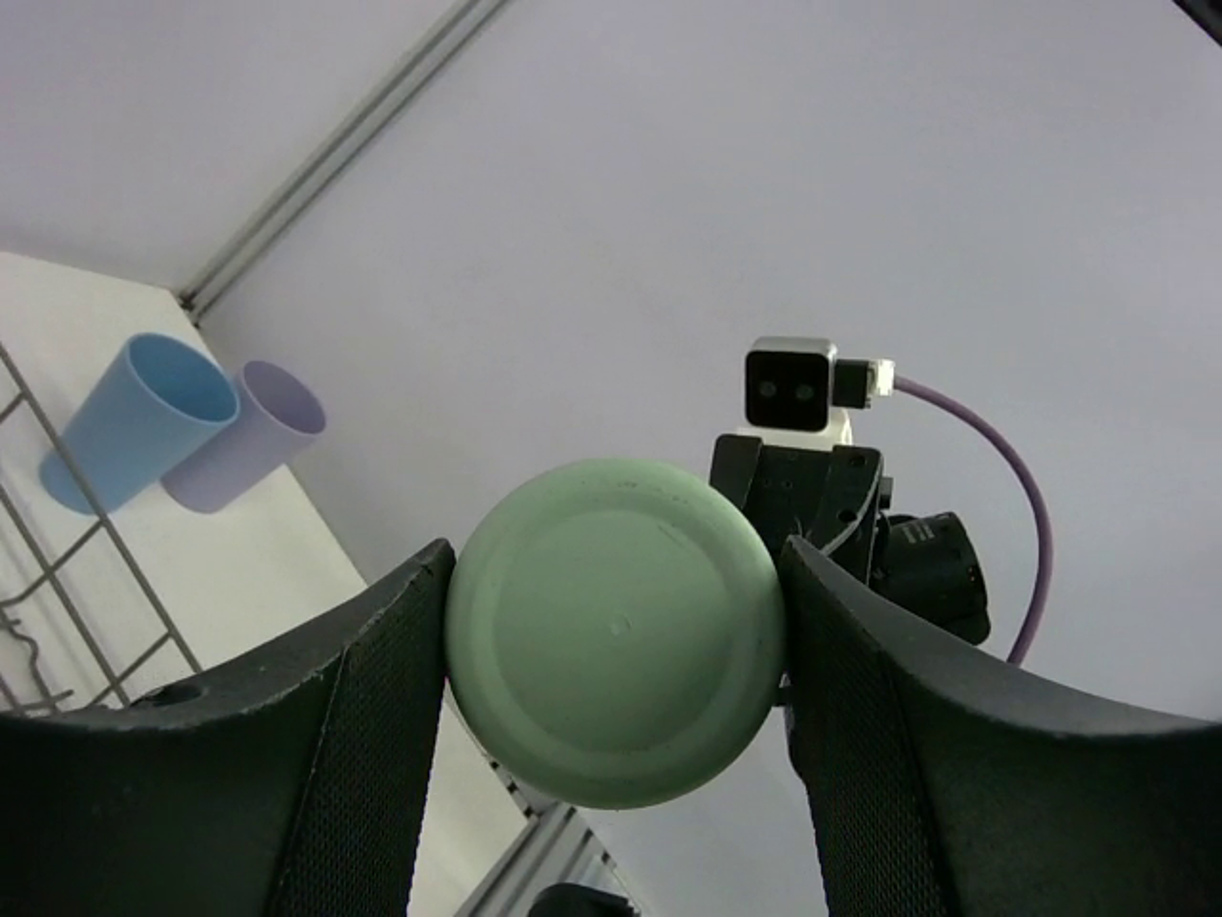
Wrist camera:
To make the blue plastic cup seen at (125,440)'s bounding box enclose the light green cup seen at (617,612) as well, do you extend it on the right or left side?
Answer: right
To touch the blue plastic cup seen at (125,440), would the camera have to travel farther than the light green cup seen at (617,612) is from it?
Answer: yes
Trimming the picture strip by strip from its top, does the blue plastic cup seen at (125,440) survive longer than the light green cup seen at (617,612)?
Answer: no
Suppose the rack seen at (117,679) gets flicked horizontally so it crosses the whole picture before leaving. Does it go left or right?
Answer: right
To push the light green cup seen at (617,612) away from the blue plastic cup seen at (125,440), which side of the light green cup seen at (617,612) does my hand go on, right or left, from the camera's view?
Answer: left
